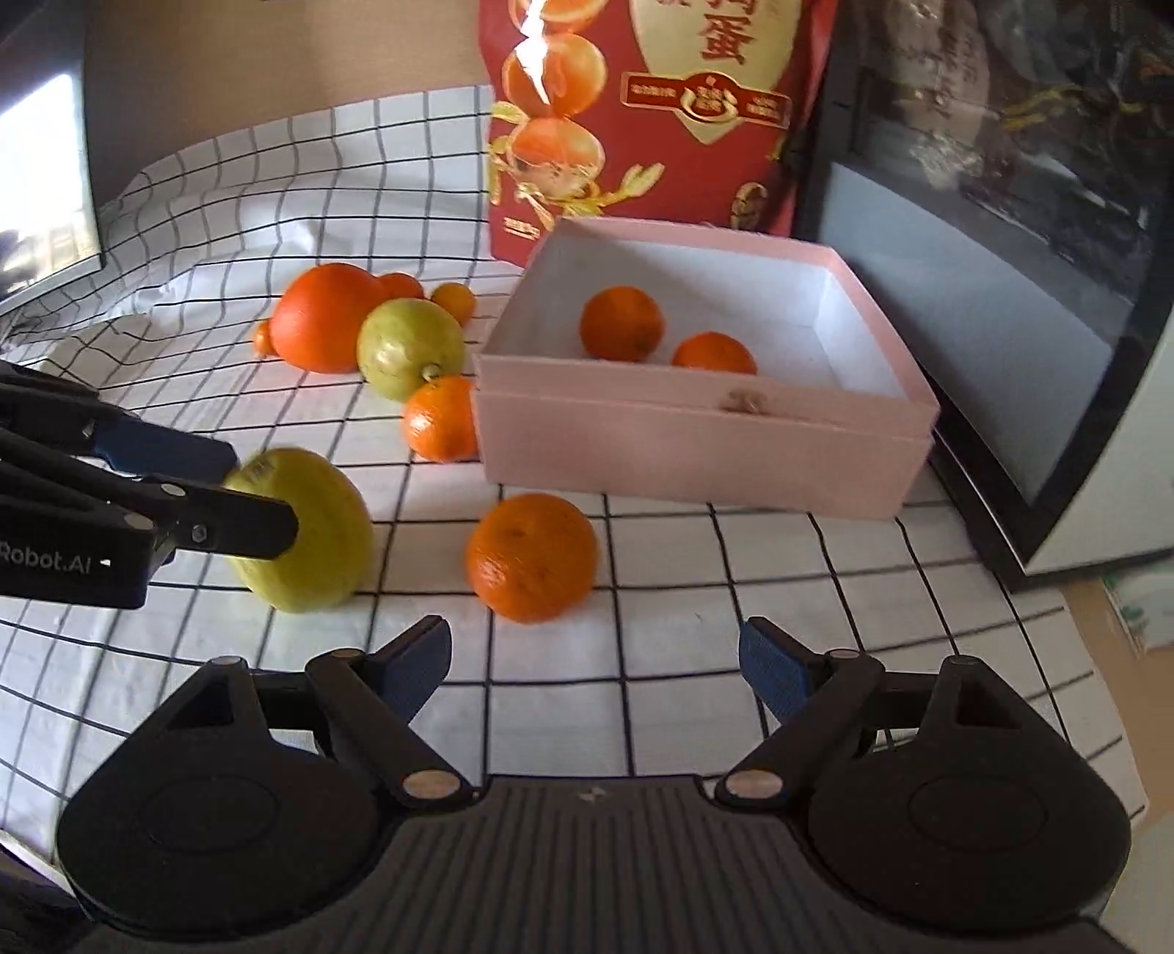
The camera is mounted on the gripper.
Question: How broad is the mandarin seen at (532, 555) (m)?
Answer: 0.046

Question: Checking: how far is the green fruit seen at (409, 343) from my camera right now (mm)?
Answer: 258

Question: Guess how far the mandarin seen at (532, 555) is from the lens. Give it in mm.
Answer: 181

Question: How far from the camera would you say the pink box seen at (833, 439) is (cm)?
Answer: 21.7

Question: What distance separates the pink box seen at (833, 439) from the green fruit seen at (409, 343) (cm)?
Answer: 20.6

